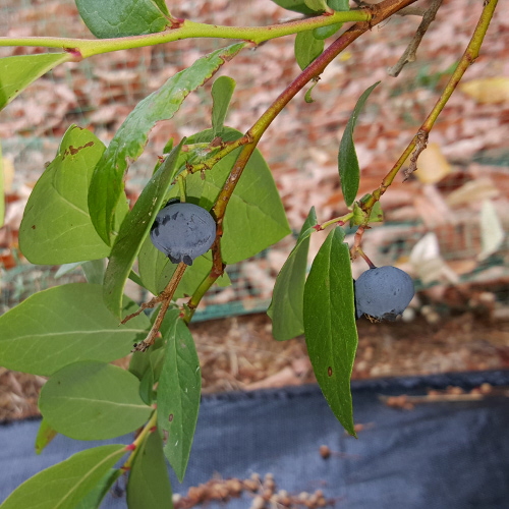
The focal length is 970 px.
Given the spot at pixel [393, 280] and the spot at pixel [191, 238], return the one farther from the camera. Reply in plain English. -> The farther one is the spot at pixel [393, 280].
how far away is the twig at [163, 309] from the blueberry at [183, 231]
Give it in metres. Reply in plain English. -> Somewhere around 0.018 metres.
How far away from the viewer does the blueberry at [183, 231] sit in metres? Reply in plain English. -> Depth: 0.204 metres.
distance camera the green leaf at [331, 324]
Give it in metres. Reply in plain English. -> The depth is 0.216 metres.
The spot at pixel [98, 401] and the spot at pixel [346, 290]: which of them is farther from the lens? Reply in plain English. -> The spot at pixel [98, 401] is deeper.
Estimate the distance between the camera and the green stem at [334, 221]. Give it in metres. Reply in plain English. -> About 0.233 metres from the camera.
